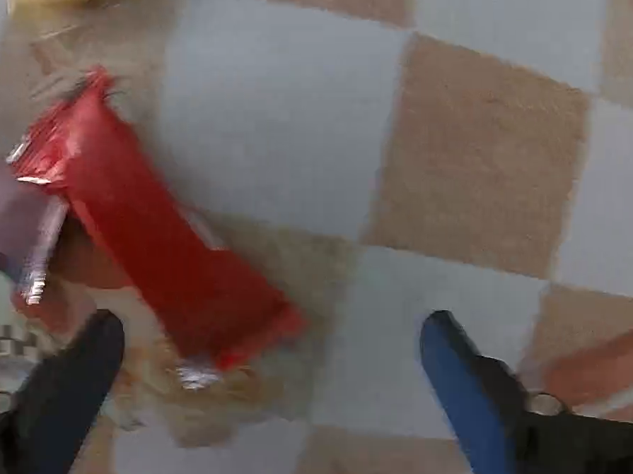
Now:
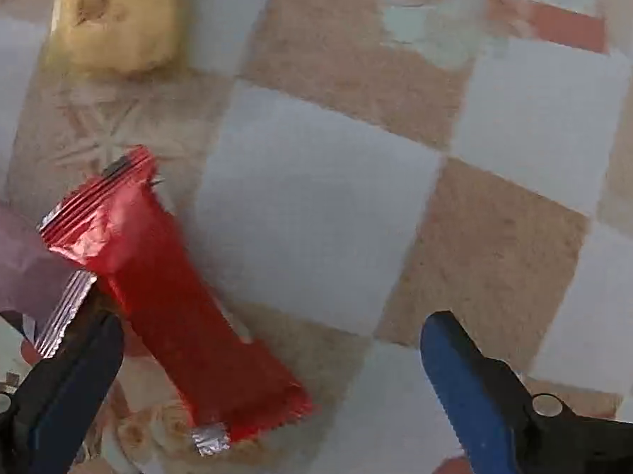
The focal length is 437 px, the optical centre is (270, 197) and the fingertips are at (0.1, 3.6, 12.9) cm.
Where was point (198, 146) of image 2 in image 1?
[155, 59]
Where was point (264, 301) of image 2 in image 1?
[239, 212]
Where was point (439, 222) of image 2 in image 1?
[415, 106]
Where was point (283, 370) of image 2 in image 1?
[269, 288]
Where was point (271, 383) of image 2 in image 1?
[258, 303]
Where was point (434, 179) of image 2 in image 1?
[401, 58]
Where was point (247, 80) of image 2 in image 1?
out of view
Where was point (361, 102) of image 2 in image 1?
out of view
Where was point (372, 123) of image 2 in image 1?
[326, 10]
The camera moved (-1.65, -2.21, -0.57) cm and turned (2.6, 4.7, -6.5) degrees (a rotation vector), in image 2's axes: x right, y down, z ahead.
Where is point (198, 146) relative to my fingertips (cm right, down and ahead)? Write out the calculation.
Match in image 1: (155, 59)
Lens distortion: too large to triangulate
Estimated depth: about 11.4 cm
Right of the camera = (x - centre x) * depth / focal length = (198 - 270) * 11.4 / 437 = -1.9 cm
Down from the camera = (y - centre y) * depth / focal length = (146 - 197) * 11.4 / 437 = -1.3 cm
From the fingertips = (right, down, depth) - fingertips = (-1.9, -1.3, 11.4) - (0.1, 3.6, 12.9) = (-2.0, -4.9, -1.5) cm
If I closed now, would that point be between the fingertips? no
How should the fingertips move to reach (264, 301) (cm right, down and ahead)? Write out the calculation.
Match in image 1: (239, 212)
Lens distortion: small
Without the rotation = (239, 212) rotated by (-2.6, -4.7, 6.5) degrees = (200, 226)
Parallax in y = 226 - 301 = -75 px
Pixels from centre = 226 - 197 = 29 px
Depth = (focal length * move down - pixels from centre * move ahead) / parallax = (437 * (-2.21) - 29 * (-0.57)) / (-75) = (-965.77 - (-16.53)) / (-75) = -949.24 / (-75) = 12.7 cm
Right of the camera = (x - centre x) * depth / focal length = (264 - 270) * 12.7 / 437 = -0.2 cm
Down from the camera = (y - centre y) * depth / focal length = (301 - 197) * 12.7 / 437 = 3.0 cm
From the fingertips = (right, down, depth) - fingertips = (-0.2, 3.0, 12.7) - (0.1, 3.6, 12.9) = (-0.3, -0.6, -0.2) cm
If I closed now, would that point be between the fingertips? yes
